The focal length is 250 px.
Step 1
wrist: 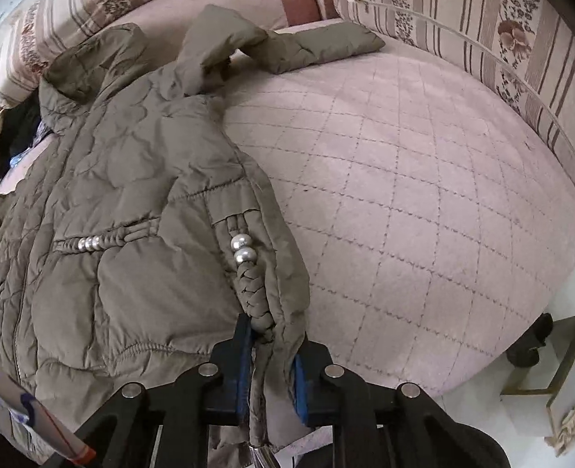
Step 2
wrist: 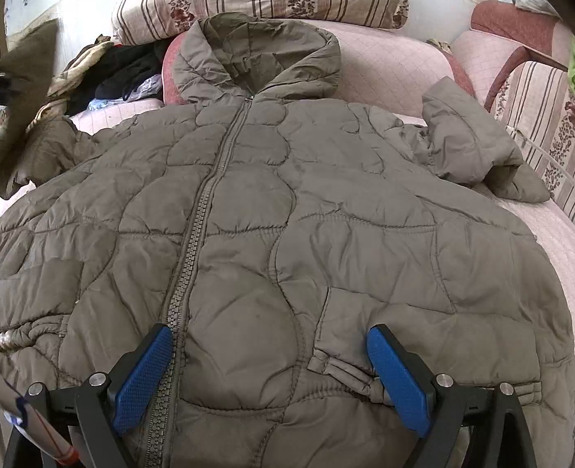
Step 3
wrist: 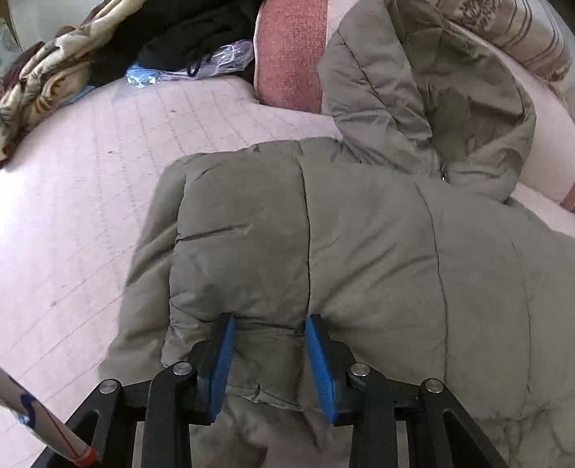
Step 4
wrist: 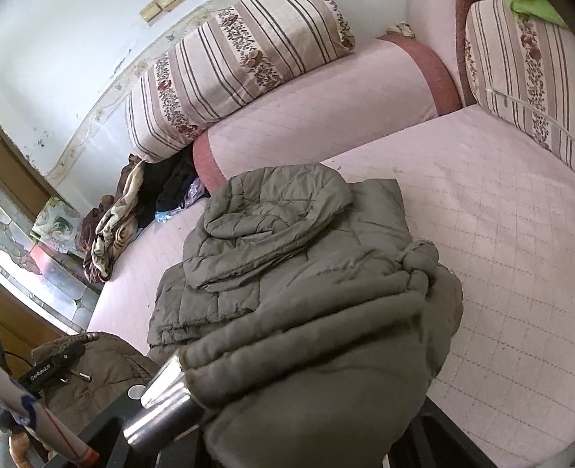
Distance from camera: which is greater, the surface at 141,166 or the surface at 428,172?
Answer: It would be the surface at 141,166.
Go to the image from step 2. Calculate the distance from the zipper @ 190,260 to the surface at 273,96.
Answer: It's about 31.5 cm.
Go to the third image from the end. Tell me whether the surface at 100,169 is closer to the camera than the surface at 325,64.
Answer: yep
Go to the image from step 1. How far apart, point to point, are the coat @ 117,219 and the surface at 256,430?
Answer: Around 16.3 cm, point to point.
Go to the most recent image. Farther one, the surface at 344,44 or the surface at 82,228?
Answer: The surface at 82,228, it's more distant.
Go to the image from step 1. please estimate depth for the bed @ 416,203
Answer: The depth is 16.2 cm.
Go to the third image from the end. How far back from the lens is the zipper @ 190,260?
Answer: I'd say 12.4 cm.
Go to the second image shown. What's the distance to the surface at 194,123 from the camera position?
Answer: The surface at 194,123 sits about 28.7 cm away.
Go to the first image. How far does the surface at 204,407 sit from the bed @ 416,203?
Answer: That's roughly 17.2 cm.
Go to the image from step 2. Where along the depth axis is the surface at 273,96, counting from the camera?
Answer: About 34.5 cm from the camera.
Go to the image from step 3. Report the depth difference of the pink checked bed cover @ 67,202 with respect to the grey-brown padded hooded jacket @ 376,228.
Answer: Estimated 7.9 cm.
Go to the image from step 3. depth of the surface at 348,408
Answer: That's 6.0 cm.
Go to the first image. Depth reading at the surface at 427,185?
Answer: It's 16.8 cm away.
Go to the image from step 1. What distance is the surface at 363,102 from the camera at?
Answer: It's 23.7 cm away.
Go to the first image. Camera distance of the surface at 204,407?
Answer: About 5.8 cm.
